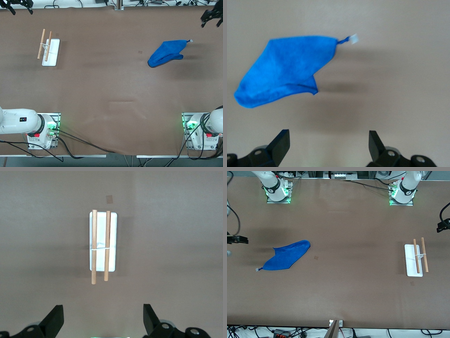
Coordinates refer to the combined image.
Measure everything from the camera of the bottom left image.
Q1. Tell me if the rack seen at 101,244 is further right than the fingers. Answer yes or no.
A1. no

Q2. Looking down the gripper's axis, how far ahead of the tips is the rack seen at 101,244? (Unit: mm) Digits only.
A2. 364

